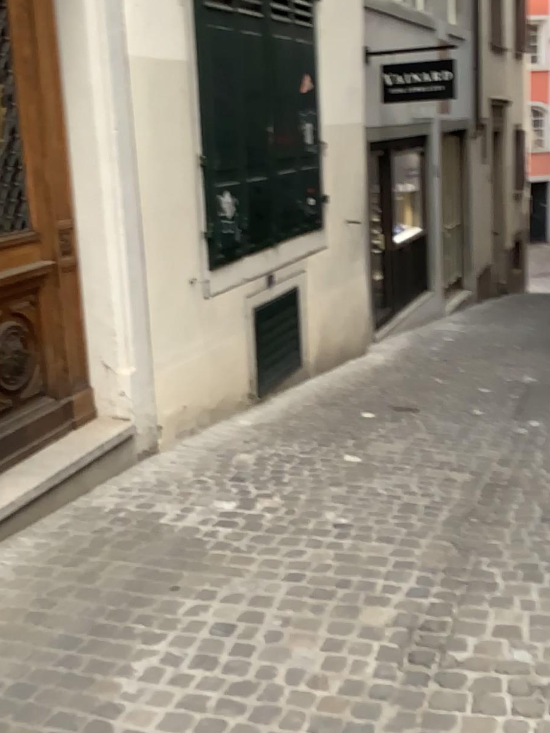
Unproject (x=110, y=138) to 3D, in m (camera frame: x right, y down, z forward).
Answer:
(-0.82, -1.13, 4.67)

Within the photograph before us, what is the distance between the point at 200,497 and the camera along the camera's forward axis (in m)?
4.45

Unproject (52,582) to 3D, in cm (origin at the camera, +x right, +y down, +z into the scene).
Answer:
(-81, 79, 355)

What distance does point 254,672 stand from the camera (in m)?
2.92

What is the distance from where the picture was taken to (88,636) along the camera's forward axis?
315 cm

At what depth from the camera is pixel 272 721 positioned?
105 inches

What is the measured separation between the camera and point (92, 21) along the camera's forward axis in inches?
179

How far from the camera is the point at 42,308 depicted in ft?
15.1

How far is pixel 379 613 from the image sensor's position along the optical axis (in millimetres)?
3245

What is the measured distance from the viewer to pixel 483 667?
286 centimetres

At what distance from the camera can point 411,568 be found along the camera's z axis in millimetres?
3595
